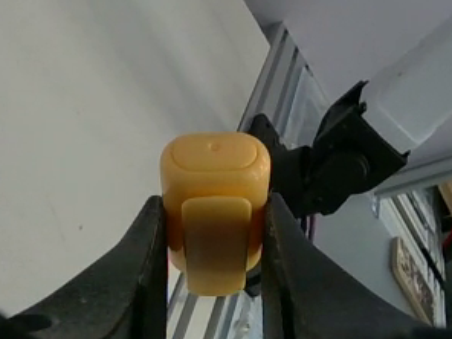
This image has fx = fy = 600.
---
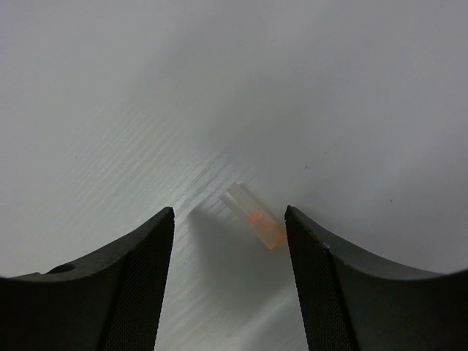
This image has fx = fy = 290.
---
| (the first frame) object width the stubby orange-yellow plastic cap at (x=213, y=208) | 0.021 meters |
